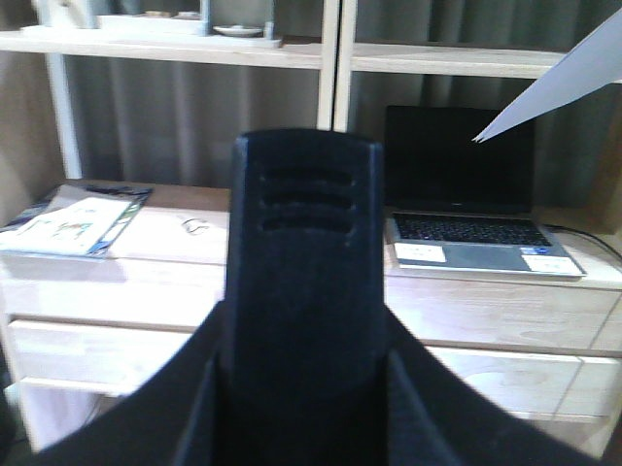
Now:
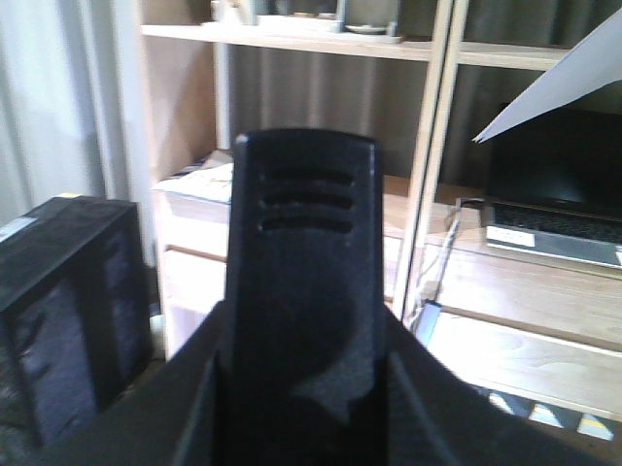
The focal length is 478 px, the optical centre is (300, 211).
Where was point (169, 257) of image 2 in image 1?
[16, 329]
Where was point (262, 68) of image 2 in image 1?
[113, 82]
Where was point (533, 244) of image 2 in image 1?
[443, 258]
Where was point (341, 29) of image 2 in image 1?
[208, 31]
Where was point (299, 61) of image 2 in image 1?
[159, 73]
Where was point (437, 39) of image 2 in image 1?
[327, 42]
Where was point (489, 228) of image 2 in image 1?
[397, 246]
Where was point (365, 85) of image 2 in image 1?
[241, 94]
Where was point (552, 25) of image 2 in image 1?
[428, 24]
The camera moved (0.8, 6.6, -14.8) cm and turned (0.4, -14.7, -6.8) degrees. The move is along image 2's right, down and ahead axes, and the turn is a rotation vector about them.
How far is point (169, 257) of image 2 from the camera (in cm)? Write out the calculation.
Same point in image 1: (16, 329)
Lens distortion: small
With the camera's turn undone = (16, 329) rotated by (-0.4, 14.7, 6.8) degrees = (152, 296)
Parallax in y = 296 - 257 = 39 px
Pixels from centre = 296 - 211 = 85 px
Depth = (focal length * move down - pixels from centre * move ahead) / parallax = (478 * 6.6 - 85 * (-14.8)) / 39 = (3154.8 - (-1258)) / 39 = 4412.8 / 39 = 113.1 cm
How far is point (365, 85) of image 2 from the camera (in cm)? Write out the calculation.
Same point in image 1: (241, 94)
Lens distortion: small
With the camera's turn undone = (241, 94) rotated by (-0.4, 14.7, 6.8) degrees = (378, 98)
Parallax in x = 378 - 365 = 13 px
Pixels from centre = 378 - 300 = 78 px
Depth = (focal length * move right - pixels from centre * move ahead) / parallax = (478 * 0.8 - 78 * (-14.8)) / 13 = (382.4 - (-1154.4)) / 13 = 1536.8 / 13 = 118.2 cm
